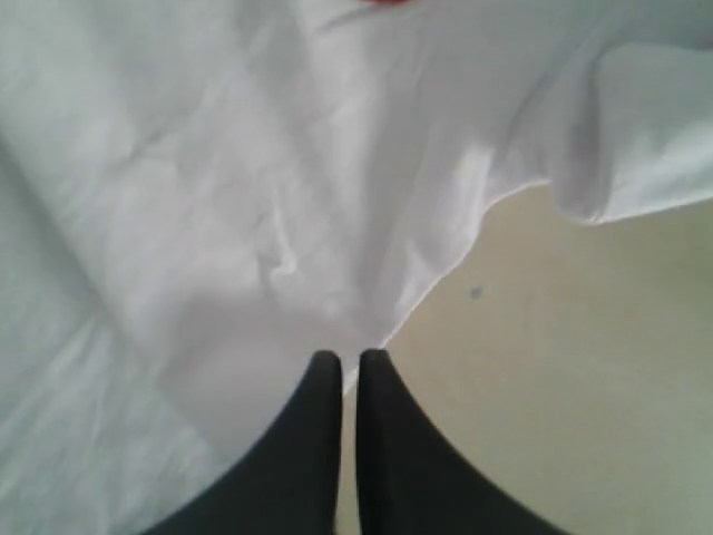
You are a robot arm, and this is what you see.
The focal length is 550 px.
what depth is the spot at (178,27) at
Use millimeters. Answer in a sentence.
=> Looking through the camera, the spot at (178,27) is about 184 millimeters away.
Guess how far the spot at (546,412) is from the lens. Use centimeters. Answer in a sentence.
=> The estimated depth of the spot at (546,412) from the camera is 22.4 centimeters.
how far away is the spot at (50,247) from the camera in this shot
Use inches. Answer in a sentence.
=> The spot at (50,247) appears at a camera distance of 8.1 inches.
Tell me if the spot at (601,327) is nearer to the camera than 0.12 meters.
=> nope
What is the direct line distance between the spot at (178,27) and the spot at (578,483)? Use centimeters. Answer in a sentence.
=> The Euclidean distance from the spot at (178,27) to the spot at (578,483) measures 23.6 centimeters.
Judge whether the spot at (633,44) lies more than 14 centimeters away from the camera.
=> yep
